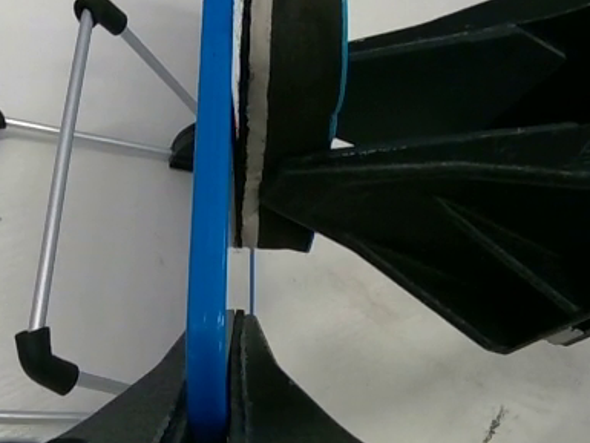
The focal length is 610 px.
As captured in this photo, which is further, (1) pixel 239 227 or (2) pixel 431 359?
(2) pixel 431 359

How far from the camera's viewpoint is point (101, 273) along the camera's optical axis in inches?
11.75

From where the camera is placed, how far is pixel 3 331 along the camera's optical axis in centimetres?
26.8

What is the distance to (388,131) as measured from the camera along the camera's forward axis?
16.6cm

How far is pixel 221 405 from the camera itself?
0.292 ft

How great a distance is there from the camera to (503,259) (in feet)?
0.46

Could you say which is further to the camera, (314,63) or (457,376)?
(457,376)

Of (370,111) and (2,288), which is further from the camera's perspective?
(2,288)

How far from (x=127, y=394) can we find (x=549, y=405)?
34.4cm

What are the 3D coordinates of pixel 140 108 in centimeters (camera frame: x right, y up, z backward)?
(-9.1, 6.6, -35.1)

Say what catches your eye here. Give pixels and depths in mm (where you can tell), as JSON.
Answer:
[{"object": "board", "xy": [216, 117], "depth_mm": 109}, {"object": "wire stand", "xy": [62, 180]}]

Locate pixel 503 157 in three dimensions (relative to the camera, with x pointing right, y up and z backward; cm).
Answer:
(4.1, 1.3, -12.4)

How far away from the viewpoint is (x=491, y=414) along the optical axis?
35.2 cm

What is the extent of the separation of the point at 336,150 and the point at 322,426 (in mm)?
65

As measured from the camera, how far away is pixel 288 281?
13.29 inches

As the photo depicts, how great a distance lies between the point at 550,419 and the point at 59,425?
11.19 inches

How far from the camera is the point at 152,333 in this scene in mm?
294

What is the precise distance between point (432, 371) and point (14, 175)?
25.5cm
